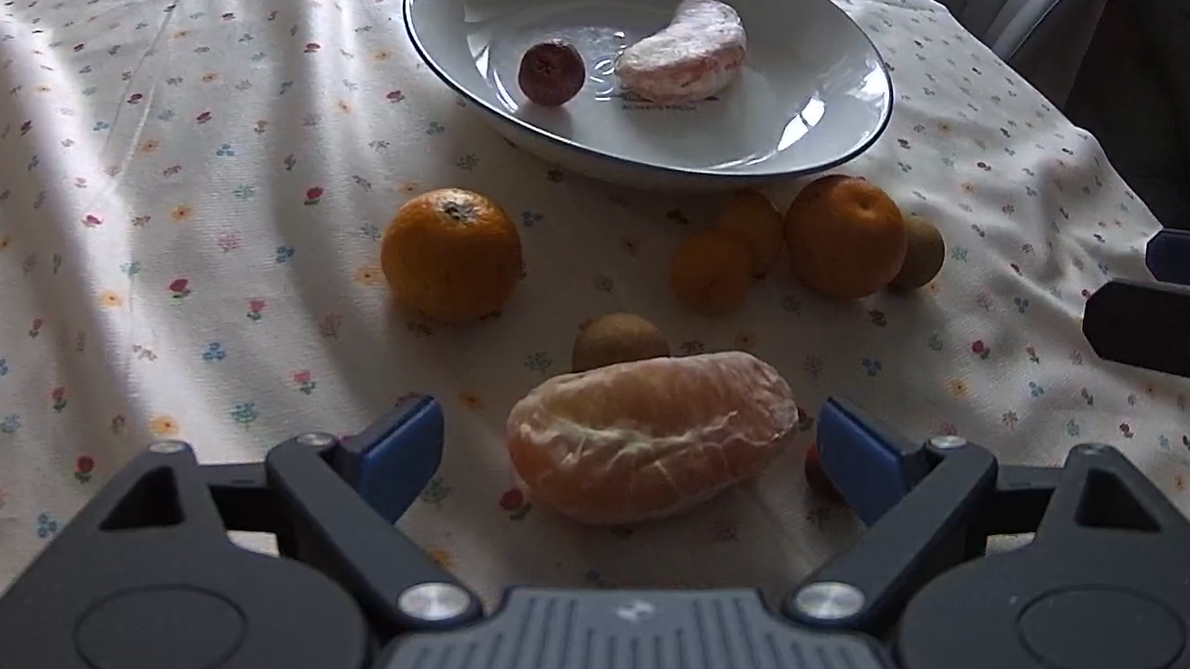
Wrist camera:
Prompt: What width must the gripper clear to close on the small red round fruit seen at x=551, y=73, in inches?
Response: 1.0 in.

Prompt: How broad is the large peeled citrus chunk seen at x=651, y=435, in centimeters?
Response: 4.0 cm.

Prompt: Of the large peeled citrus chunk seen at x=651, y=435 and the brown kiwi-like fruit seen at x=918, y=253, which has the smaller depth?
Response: The large peeled citrus chunk.

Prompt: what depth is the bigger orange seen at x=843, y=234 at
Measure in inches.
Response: 8.2 in.

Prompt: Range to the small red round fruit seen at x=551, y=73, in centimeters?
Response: 25.2 cm.

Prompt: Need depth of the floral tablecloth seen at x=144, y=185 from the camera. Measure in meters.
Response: 0.202 m.

